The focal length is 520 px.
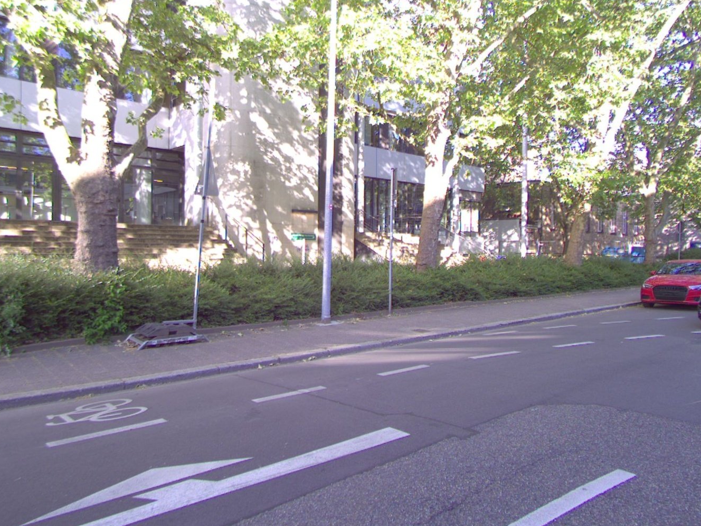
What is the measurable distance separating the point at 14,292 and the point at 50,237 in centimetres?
820

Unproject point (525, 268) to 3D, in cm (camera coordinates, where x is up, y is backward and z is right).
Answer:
(-17, -1825, 590)

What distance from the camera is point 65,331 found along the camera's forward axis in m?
7.46

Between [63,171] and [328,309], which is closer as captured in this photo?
[63,171]

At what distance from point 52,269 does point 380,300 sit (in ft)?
21.9

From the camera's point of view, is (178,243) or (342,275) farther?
(178,243)

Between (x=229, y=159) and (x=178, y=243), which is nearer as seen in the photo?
(x=178, y=243)

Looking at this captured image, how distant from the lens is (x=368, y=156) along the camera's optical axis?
29.8 m

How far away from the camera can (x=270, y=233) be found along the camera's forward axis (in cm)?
1944

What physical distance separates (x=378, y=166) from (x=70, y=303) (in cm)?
2439

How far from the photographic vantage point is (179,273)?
979 centimetres

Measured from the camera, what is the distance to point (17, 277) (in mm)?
7026

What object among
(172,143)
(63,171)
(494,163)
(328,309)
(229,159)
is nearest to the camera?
(63,171)

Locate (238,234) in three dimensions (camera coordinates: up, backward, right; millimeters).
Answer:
(1016, -18802, -4080)

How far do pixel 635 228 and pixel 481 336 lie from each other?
63.8 metres

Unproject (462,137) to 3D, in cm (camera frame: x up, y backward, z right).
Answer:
(339, -1479, 311)

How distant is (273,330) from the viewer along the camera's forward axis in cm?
932

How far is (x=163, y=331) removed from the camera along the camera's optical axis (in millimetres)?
7720

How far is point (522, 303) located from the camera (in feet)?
48.6

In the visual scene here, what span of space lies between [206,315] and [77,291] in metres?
2.27

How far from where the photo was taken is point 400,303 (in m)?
12.6

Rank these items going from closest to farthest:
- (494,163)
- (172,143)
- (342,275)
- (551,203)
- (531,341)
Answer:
1. (531,341)
2. (342,275)
3. (172,143)
4. (494,163)
5. (551,203)

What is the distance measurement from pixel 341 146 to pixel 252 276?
12.4m
